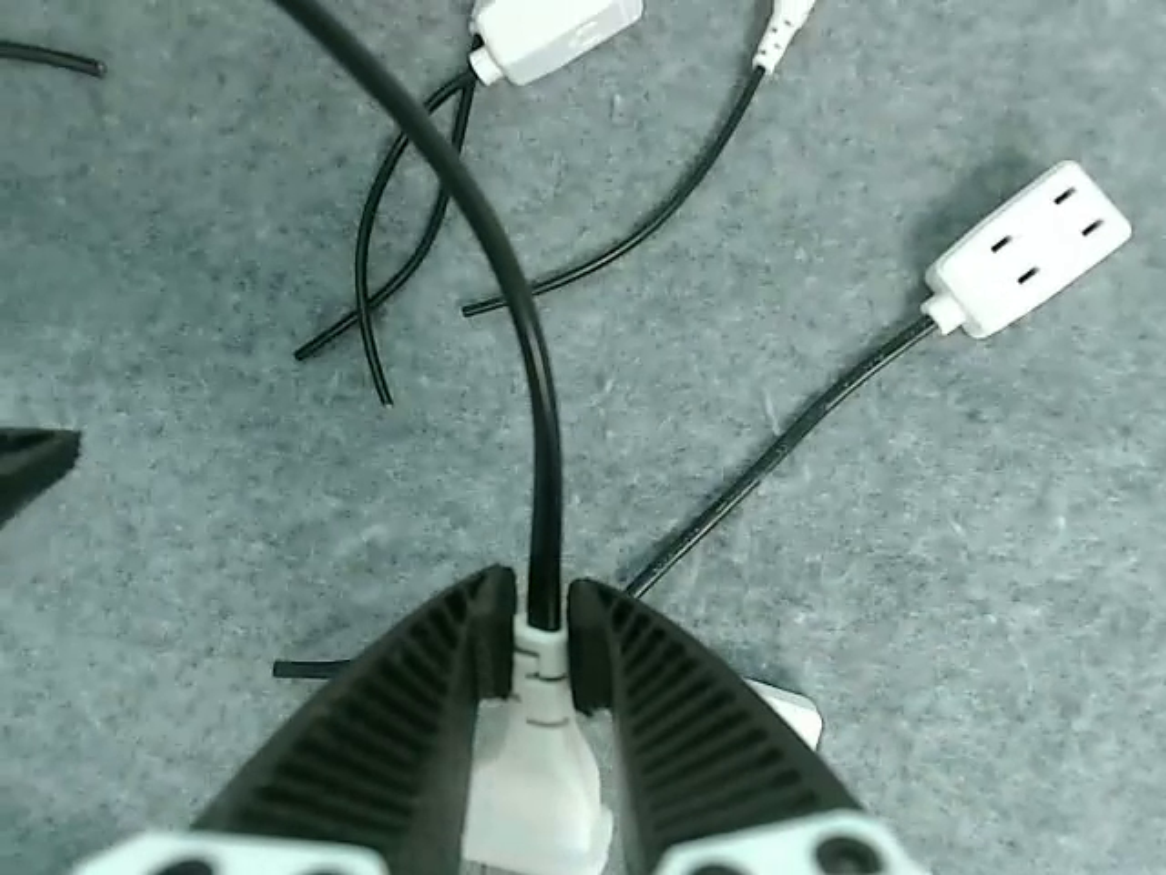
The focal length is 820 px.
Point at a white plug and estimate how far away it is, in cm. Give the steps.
Pixel: (1059, 228)
Edges: (989, 218), (1050, 297)
Size in the image = √((1050 − 989)² + (297 − 218)²) = 100 px
Actual size ≈ 2.9 cm
Depth = focal length × actual size / size in the image = 820 × 2.9 / 100 = 23.8 cm
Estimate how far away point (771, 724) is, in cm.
9.2
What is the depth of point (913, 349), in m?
0.26
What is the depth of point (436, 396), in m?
0.27
